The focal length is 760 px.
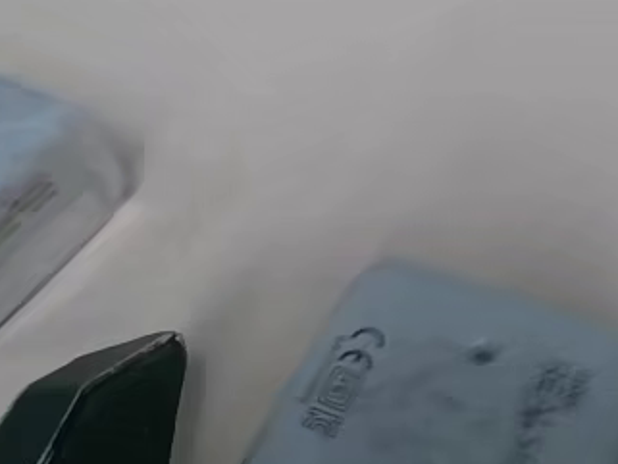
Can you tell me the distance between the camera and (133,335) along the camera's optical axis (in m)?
0.120

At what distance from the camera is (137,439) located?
8.3cm

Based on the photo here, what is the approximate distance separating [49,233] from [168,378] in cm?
4.2

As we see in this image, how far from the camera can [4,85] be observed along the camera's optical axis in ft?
0.427

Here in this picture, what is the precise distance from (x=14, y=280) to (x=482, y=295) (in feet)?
0.237

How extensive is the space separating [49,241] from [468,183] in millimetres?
71

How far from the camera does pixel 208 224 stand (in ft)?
0.438

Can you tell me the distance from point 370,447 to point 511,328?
0.076 feet

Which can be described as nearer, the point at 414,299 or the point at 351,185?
the point at 414,299

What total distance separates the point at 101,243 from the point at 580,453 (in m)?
0.087

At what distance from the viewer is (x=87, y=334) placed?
12.1cm

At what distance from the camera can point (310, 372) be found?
9.0 centimetres

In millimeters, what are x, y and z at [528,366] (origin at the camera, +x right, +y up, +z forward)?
(26, -16, 87)

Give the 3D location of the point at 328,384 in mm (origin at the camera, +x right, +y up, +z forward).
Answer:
(2, -18, 88)

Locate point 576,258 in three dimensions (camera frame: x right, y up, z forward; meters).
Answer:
(0.043, -0.004, 0.120)

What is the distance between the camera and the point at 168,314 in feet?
0.399

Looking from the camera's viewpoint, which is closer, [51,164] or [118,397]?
[118,397]

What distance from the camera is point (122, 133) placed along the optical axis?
0.151 metres

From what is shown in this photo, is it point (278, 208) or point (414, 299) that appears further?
point (278, 208)

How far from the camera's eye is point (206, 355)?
0.116 meters
